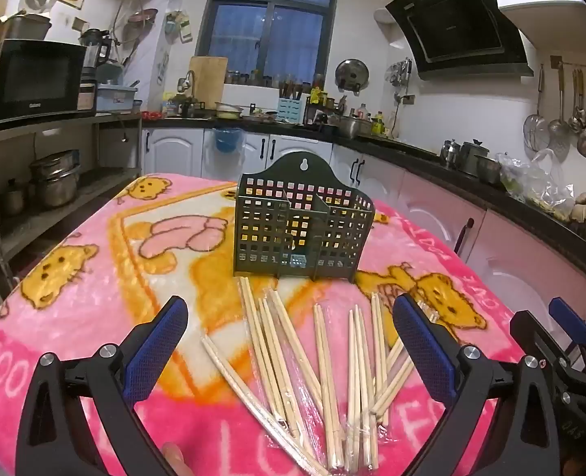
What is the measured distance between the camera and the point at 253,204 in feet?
0.956

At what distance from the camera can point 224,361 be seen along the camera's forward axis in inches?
7.83

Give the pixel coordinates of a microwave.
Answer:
[38,81]

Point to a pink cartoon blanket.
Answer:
[62,298]

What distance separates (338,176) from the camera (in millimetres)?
1440

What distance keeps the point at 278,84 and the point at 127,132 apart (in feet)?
4.115

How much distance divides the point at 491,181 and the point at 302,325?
2.196ft

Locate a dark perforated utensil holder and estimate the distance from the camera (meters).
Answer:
(300, 227), 0.335 meters

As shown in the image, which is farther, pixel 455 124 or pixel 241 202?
pixel 455 124

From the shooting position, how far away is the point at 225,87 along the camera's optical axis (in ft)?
5.653

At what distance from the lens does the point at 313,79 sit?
184.8 cm

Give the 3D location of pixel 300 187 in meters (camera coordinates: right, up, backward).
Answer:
(0.011, 0.074, -0.364)

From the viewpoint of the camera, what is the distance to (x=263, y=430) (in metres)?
0.148

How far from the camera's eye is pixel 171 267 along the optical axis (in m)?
0.312

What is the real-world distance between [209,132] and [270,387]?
150.9 cm

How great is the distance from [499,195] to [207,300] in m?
0.576

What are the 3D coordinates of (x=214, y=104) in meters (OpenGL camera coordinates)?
(-0.622, 1.061, -1.723)

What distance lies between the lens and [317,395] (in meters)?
0.182

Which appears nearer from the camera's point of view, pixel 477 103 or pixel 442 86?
pixel 477 103

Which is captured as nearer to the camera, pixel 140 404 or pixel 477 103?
pixel 140 404
